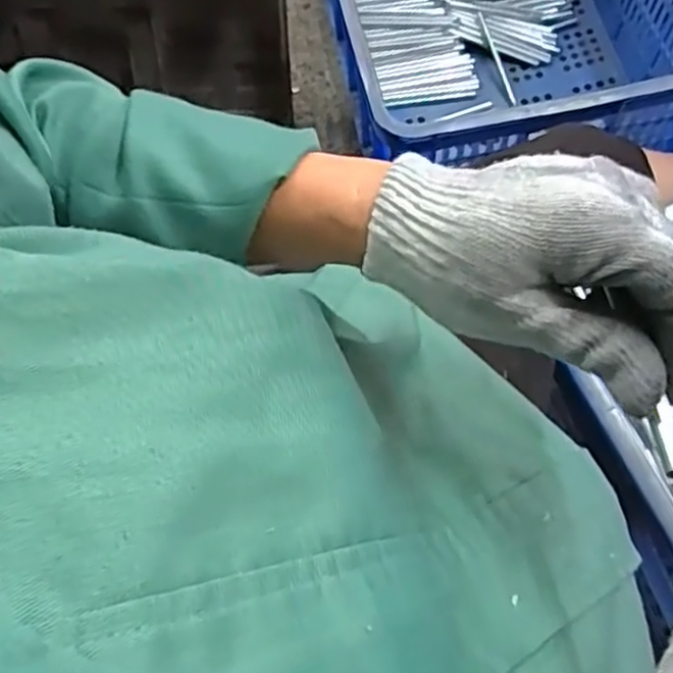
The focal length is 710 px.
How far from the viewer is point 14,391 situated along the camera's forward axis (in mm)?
183

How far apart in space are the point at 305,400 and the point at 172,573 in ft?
0.25

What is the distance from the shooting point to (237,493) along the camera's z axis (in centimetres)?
20.5

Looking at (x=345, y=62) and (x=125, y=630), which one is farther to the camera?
(x=345, y=62)

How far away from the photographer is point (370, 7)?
3.276ft

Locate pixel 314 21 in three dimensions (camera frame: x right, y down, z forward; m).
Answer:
(-0.034, -0.497, 1.078)

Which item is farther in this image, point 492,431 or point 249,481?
point 492,431

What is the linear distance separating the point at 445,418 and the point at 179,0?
2.279 ft

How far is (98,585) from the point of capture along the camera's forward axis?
16.8 cm

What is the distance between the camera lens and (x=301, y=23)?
108.9 centimetres

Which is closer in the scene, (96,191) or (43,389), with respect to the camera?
(43,389)

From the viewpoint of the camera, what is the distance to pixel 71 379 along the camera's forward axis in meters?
0.19

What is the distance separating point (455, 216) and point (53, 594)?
0.548 ft

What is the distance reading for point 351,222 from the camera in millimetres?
268

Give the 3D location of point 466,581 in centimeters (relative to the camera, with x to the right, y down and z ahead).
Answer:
(5.1, 9.4, 28.1)

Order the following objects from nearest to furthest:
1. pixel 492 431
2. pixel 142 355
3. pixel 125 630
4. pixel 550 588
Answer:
pixel 125 630, pixel 142 355, pixel 550 588, pixel 492 431

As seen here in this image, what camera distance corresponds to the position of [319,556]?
21.5 centimetres

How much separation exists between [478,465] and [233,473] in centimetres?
15.1

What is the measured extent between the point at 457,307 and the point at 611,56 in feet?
3.02

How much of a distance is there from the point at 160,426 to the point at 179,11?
771mm

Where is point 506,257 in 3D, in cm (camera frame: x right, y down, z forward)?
(5.9, -2.8, 23.9)

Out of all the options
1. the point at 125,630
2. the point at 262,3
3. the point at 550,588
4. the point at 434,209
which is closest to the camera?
the point at 125,630

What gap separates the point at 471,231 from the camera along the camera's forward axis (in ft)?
0.80
